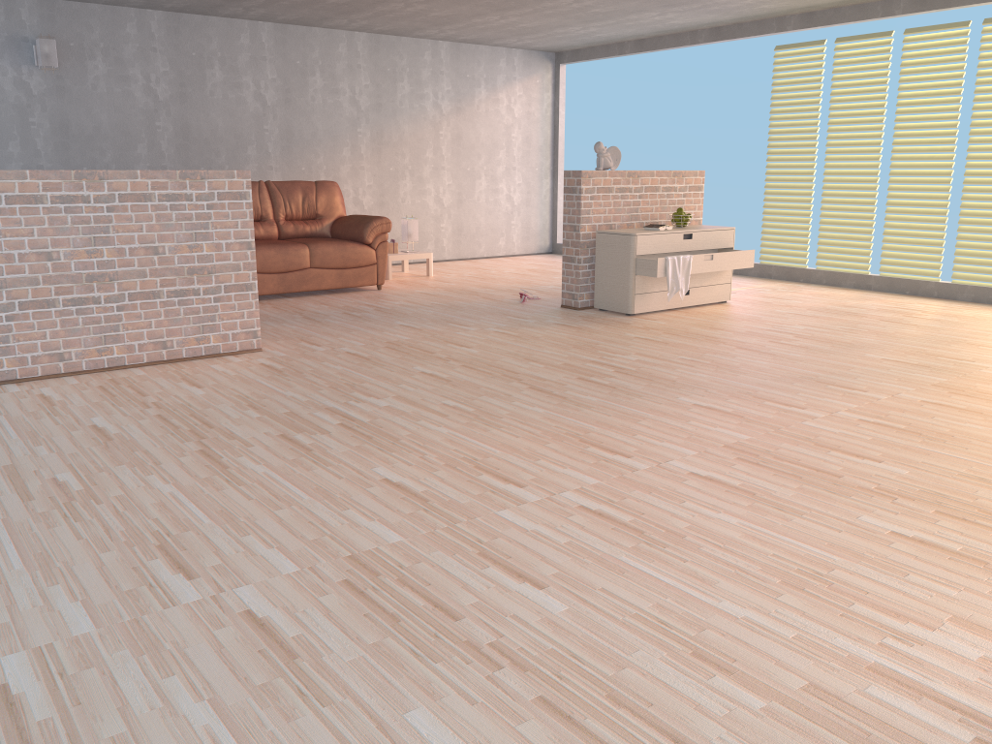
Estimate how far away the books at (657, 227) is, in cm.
662.4
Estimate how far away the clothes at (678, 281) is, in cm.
630.8
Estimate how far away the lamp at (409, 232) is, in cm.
881.1
